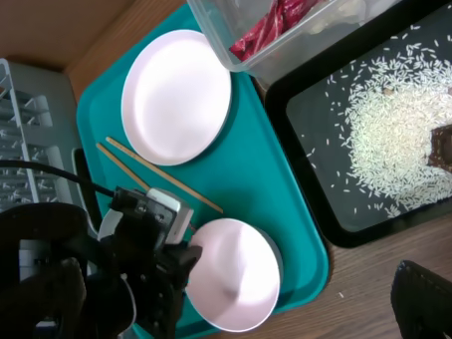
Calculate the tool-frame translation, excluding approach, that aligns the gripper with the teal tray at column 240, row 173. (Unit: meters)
The gripper should go 0.003 meters to the right and 0.115 meters down.
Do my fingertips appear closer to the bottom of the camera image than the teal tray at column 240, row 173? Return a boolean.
True.
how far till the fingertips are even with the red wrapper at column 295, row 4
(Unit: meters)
0.281 meters along the approach axis.
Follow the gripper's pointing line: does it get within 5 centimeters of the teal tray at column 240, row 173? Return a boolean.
false
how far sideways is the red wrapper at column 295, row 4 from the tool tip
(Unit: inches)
Around 2.2 inches to the right.
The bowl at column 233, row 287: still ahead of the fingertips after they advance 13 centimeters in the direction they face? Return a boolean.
true
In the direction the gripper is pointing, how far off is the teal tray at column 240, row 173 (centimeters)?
Something like 28.8 centimeters.
